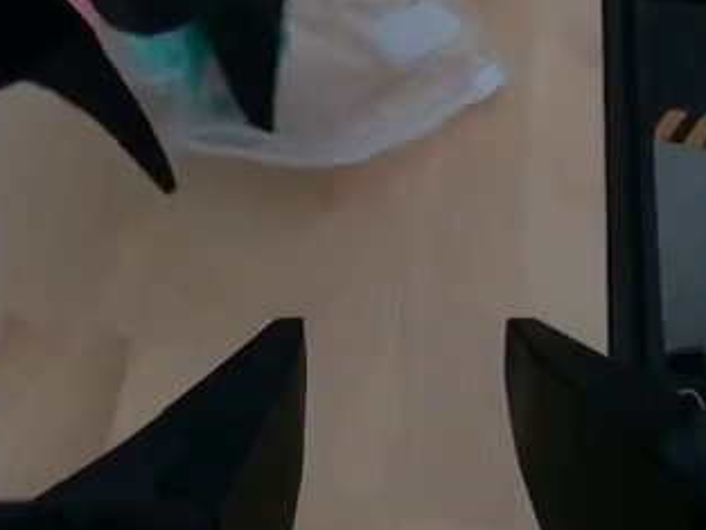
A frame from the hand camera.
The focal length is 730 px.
Prompt: How far does the camera sit from the black frame rail at 630,84 in inches? Tell me briefly.
Response: It's roughly 12.3 inches from the lens.

Prompt: From the camera's point of view, which is nearer: the point at 677,43 or the point at 269,429? Tell me briefly.
Response: Pretty sure it's the point at 269,429.

Prompt: Pick the farther one: the point at 118,422 or the point at 576,328. Tell me briefly.
Response: That would be the point at 576,328.

